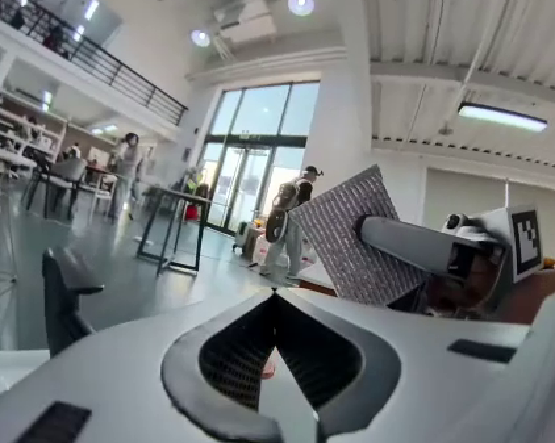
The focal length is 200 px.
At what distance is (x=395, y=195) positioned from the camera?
3.294 m

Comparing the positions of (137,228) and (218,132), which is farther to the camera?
(218,132)

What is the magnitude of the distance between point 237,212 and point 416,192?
13.013 feet

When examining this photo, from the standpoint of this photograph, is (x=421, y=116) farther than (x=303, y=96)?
No

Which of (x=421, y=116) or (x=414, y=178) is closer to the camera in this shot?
(x=421, y=116)

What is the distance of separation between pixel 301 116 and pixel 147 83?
475.6 centimetres

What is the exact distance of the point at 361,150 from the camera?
355.1cm

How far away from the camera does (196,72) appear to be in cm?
532.6

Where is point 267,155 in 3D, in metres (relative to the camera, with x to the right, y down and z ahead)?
(-0.249, -1.636, 4.731)

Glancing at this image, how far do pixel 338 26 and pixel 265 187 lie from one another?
446.2 cm

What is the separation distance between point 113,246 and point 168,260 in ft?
2.095

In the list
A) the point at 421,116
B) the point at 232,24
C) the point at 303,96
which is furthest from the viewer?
the point at 303,96

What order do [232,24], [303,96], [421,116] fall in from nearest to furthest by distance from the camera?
[421,116]
[232,24]
[303,96]

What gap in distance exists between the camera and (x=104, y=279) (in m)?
1.153

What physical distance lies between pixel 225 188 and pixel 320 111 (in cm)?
310.9

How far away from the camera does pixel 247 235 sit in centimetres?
350.4

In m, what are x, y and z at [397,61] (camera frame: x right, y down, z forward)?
(1.309, -1.651, 1.484)

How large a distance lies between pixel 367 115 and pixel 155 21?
665.2 centimetres

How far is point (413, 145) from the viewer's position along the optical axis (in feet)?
10.099

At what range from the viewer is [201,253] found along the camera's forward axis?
273.2 centimetres

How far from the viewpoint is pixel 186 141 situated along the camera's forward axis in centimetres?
563.8

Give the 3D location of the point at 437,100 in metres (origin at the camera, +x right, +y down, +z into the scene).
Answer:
(2.097, -1.476, 1.840)

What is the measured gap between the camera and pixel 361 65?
1458 millimetres
